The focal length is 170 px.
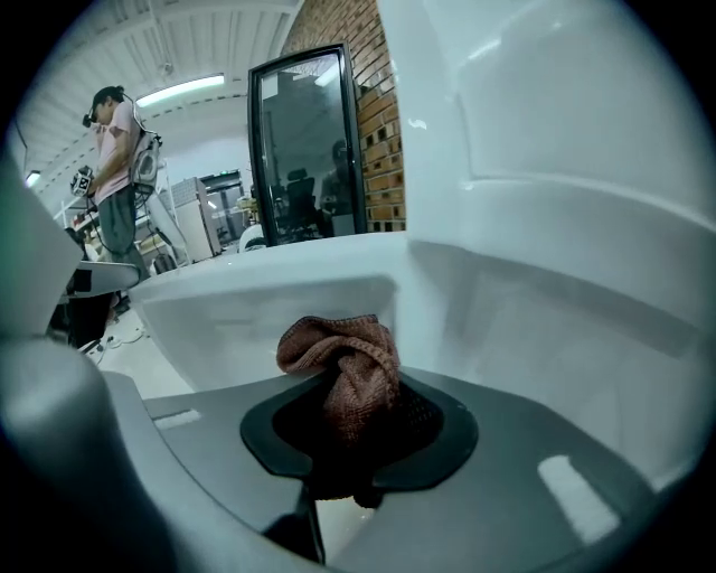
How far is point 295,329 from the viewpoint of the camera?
10.0cm

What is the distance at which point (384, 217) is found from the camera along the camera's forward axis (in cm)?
65.7

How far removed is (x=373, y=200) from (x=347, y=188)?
20.4 centimetres

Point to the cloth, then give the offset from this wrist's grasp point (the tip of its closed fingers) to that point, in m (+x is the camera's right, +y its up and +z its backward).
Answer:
(342,368), offset (-0.003, 0.001, 0.014)

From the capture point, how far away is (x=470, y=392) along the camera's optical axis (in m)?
0.060

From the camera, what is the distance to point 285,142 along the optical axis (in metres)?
0.441

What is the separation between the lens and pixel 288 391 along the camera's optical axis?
2.55 inches

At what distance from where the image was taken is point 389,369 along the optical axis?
8.2cm

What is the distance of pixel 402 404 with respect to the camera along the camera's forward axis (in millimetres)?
77

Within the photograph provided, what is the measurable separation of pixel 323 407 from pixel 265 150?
2.301 feet

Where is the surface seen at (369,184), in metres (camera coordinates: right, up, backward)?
(0.041, 0.410, -0.657)

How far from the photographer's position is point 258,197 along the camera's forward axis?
1.622 feet

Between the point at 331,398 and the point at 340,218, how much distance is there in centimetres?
53.9

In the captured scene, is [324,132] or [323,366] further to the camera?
[324,132]

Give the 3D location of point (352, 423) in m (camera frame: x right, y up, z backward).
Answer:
(-0.004, -0.078, -0.076)

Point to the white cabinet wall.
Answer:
(538, 301)

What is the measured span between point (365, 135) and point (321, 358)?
798 millimetres

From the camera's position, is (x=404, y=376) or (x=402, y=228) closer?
(x=404, y=376)
